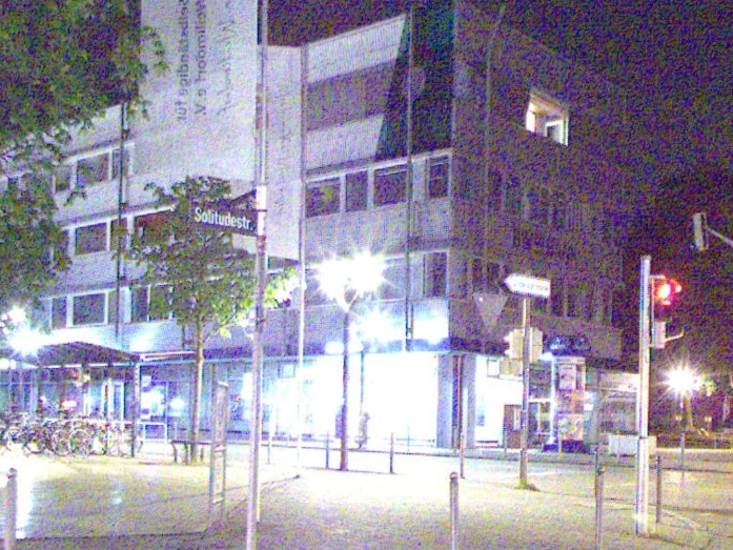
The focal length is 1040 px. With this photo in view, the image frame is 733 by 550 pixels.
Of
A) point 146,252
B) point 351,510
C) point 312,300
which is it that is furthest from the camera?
point 312,300

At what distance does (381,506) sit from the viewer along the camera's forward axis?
13848 mm

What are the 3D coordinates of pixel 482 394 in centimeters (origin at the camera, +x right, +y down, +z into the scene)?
(463, 464, 4150)

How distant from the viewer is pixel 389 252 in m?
41.1

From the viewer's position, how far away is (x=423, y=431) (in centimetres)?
3987

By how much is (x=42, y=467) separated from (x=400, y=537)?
31.7 ft

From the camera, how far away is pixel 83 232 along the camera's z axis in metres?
55.8

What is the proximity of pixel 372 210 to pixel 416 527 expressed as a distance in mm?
29511

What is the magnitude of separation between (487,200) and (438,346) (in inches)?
266

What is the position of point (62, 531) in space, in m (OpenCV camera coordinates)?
(-3.13, 2.53, 10.37)

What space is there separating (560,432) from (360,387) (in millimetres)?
10565

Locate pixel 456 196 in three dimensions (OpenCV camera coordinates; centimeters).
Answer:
(331, -276, 3902)

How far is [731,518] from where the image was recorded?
14.3 metres

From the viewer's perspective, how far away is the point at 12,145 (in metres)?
10.6

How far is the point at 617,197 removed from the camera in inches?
1919

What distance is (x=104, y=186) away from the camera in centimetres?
5310

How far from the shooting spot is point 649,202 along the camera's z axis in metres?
72.7

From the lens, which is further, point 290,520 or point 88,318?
point 88,318

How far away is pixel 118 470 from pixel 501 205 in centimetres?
2577

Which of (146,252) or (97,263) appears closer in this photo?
(146,252)

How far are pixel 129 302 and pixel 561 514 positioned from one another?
4046cm

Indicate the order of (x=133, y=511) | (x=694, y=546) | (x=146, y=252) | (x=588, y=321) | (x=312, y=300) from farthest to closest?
(x=588, y=321), (x=312, y=300), (x=146, y=252), (x=133, y=511), (x=694, y=546)
